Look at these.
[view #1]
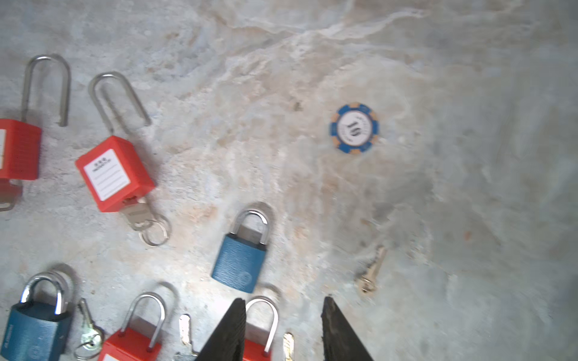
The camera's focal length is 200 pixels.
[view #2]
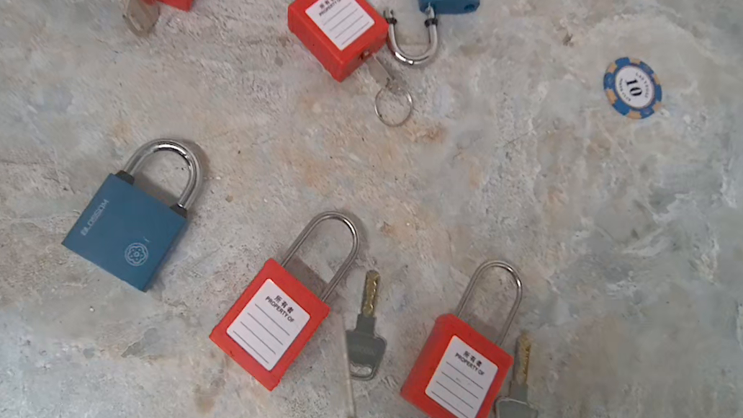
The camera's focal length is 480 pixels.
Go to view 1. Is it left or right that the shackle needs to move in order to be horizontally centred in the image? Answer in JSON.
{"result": "right"}
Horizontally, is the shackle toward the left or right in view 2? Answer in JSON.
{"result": "right"}
